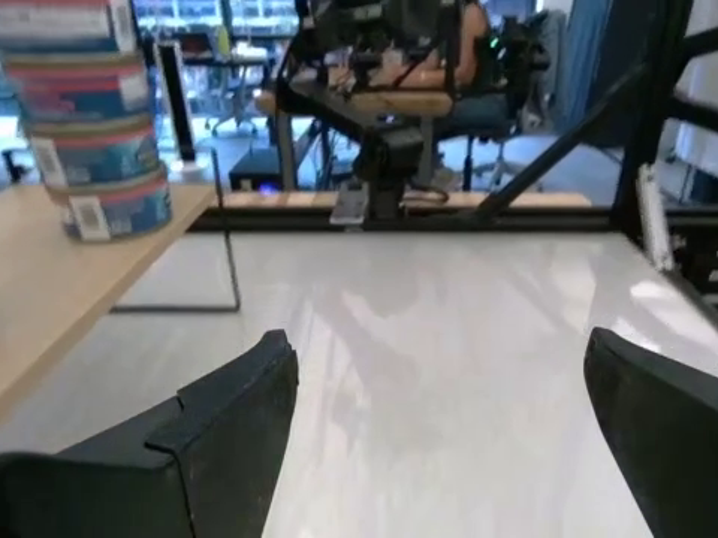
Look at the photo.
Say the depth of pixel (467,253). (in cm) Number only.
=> 66.5
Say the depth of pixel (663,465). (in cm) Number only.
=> 7.5
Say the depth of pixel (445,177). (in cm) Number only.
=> 266.5
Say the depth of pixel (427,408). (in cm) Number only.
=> 40.7
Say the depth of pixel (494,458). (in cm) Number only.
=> 35.9
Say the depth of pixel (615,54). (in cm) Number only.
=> 295.5
